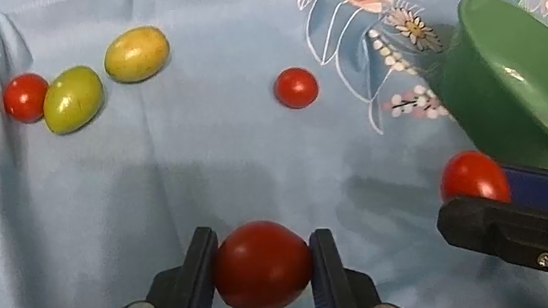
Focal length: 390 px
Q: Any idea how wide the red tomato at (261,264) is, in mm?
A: Close to 27 millimeters.
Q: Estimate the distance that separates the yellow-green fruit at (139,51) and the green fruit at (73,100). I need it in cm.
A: It's about 5 centimeters.
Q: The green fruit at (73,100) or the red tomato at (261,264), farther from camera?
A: The more distant is the green fruit.
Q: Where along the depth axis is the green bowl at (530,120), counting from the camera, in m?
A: Its depth is about 0.21 meters.
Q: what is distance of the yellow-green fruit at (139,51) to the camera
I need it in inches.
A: About 9 inches.
